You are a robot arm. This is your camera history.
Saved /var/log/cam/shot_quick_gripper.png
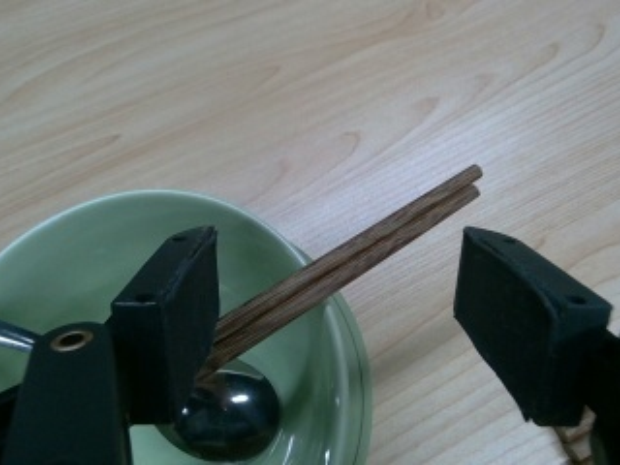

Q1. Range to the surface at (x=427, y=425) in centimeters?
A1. 17.1 cm

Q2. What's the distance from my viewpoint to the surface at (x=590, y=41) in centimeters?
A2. 24.9 cm

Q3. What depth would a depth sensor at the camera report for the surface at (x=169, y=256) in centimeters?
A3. 8.3 cm

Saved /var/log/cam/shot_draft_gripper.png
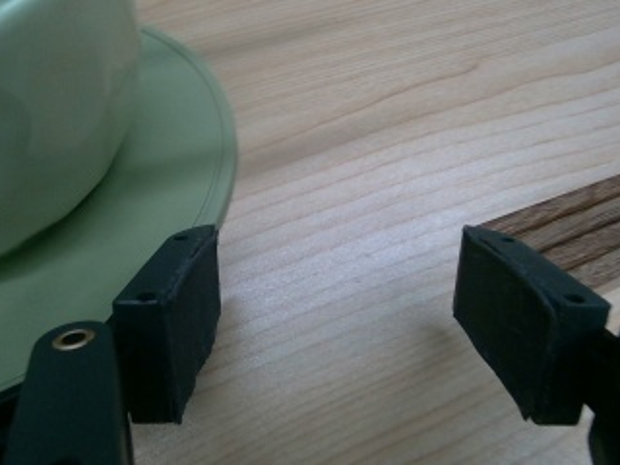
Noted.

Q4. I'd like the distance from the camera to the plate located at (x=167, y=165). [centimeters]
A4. 12.8 cm

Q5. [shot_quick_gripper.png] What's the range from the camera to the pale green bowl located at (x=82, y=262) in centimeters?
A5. 14.2 cm

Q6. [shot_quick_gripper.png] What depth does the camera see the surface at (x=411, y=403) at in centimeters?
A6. 17.4 cm

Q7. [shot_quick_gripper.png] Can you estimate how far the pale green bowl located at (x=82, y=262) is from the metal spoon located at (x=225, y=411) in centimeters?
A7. 7.2 cm

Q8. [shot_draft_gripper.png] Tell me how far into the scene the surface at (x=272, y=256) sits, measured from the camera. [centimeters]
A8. 11.9 cm

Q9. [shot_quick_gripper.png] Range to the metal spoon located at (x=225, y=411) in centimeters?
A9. 14.5 cm

